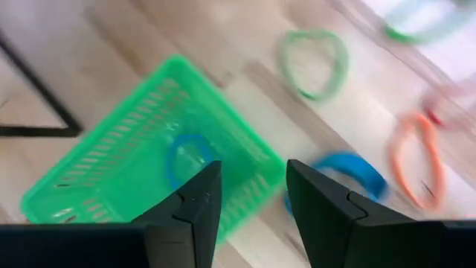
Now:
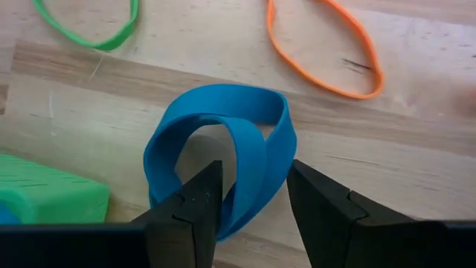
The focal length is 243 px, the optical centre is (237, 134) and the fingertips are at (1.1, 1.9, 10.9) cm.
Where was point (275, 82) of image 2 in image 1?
[382, 172]
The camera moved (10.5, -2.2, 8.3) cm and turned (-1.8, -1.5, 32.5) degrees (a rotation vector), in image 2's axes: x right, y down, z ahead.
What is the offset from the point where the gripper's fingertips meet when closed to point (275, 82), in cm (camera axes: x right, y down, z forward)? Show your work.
Same point in image 1: (382, 172)
Lens distortion: small
Without the rotation = (382, 172) rotated by (1.8, 1.5, -32.5) degrees = (386, 78)
Disparity in x = 386 - 275 = 111 px
Pixels from centre = 386 - 237 = 149 px
Depth = (focal length × move right - pixels from centre × move ahead) / disparity = (243 × 10.5 - 149 × 8.3) / 111 = (2551.5 - 1236.7) / 111 = 1314.8 / 111 = 11.8 cm
Right of the camera = (x - centre x) × depth / focal length = (275 - 237) × 11.8 / 243 = 1.8 cm
Down from the camera = (y - centre y) × depth / focal length = (82 - 134) × 11.8 / 243 = -2.5 cm
Offset = (right, down, depth) - fingertips = (1.8, -2.5, 11.8) - (1.1, 1.9, 10.9) = (0.7, -4.4, 0.9) cm
Between the fingers? no
